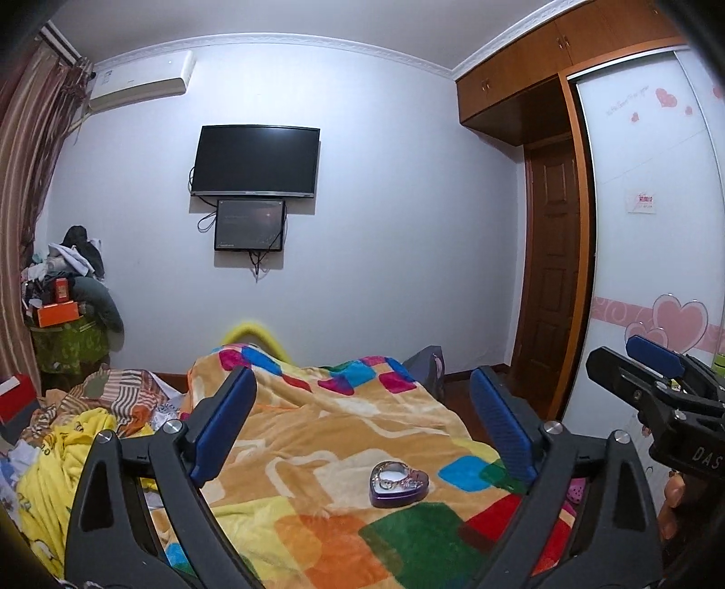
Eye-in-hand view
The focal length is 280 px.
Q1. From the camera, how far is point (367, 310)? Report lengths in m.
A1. About 1.76 m

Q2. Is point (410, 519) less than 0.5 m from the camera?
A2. Yes

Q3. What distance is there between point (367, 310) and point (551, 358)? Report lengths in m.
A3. About 1.44 m

